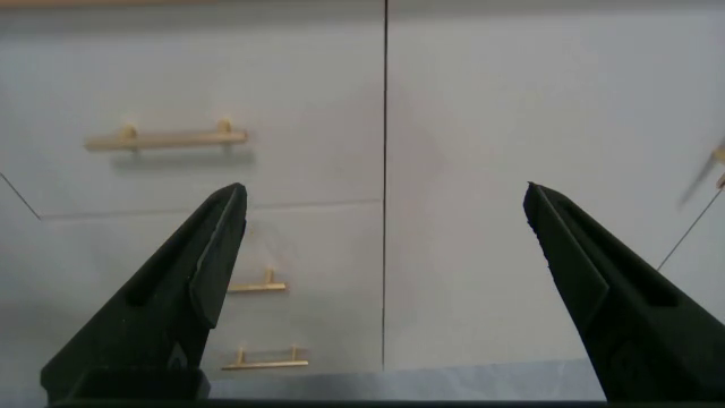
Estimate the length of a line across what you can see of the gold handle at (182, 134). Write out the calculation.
Real size ~ 13.9 cm
Opposite edges: (86, 141), (243, 131)
Apparent size = sqrt((243 - 86)**2 + (141 - 131)**2) = 157 px
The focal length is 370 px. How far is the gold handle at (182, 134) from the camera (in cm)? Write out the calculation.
Depth = focal length * real size / apparent size = 370 * 13.9 / 157 = 32.8 cm
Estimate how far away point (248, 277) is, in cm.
49.4
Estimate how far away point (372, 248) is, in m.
0.471
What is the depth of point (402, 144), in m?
0.356
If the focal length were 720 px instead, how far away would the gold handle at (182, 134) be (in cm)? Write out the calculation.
Depth = focal length * real size / apparent size = 720 * 13.9 / 157 = 63.7 cm
